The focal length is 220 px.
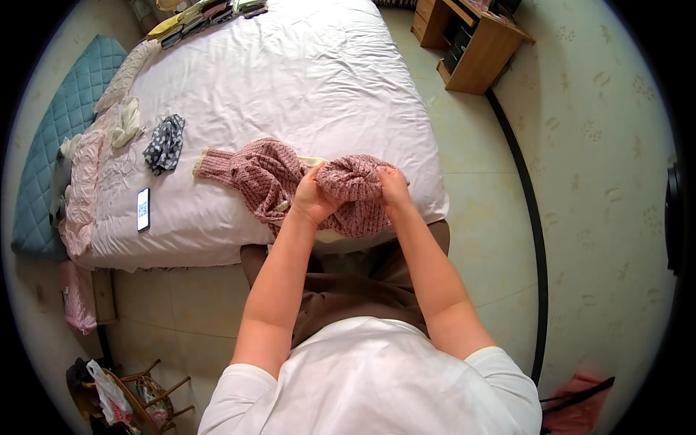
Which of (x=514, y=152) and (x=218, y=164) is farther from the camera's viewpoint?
(x=514, y=152)

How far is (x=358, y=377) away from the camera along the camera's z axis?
0.703 ft

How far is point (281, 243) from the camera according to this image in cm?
36.7

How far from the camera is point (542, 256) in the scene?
39.93 inches

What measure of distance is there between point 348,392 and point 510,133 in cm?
181.9

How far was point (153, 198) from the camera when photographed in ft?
1.97

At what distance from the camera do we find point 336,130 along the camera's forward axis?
2.103ft

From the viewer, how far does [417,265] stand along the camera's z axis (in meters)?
0.38

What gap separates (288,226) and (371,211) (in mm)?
214

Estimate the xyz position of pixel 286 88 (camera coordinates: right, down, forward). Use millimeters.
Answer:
(-198, -472, 688)

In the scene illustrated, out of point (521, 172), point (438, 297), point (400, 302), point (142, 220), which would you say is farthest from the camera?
point (521, 172)

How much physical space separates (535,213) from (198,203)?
5.946 ft

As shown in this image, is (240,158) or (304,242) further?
(240,158)

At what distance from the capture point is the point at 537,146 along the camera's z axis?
3.326 feet

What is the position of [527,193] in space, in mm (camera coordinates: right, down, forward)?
(1270, -179, 1131)

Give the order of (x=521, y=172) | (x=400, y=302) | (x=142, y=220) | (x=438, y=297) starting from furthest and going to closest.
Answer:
(x=521, y=172) > (x=142, y=220) > (x=400, y=302) > (x=438, y=297)

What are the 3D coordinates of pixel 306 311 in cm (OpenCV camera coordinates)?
(-8.7, 22.5, 51.2)

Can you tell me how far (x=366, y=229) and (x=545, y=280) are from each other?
1401 millimetres

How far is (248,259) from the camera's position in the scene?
0.63m

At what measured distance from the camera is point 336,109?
2.179ft

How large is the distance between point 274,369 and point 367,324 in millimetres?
196

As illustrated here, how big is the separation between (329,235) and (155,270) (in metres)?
1.24
